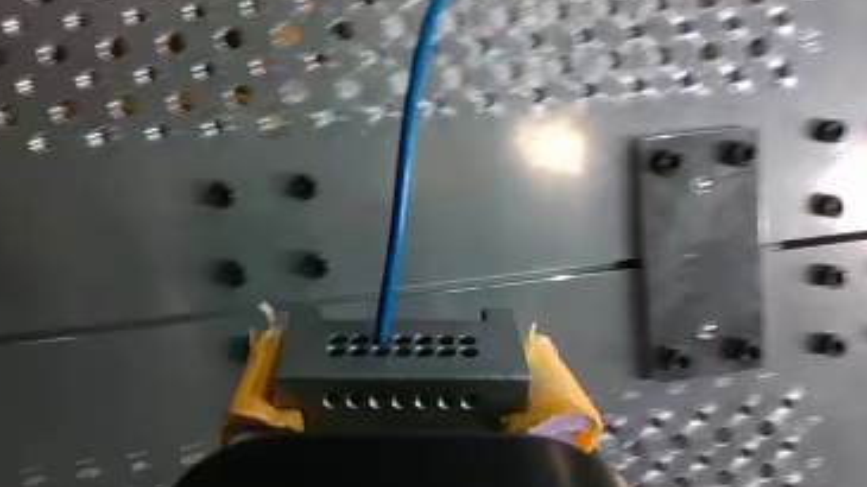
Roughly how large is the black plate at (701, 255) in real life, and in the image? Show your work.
True size ≈ 10.0 cm
Edges: (693, 129), (697, 376)
Size in pixels = √((697 - 693)² + (376 - 129)²) = 247 px
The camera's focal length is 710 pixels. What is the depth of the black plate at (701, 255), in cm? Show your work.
Depth = focal length × true size / size in pixels = 710 × 10.0 / 247 = 28.7 cm
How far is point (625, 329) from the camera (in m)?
0.293
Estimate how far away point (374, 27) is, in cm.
26.0
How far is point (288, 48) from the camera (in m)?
0.257
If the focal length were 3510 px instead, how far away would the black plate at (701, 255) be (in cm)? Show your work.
Depth = focal length × true size / size in pixels = 3510 × 10.0 / 247 = 142.1 cm
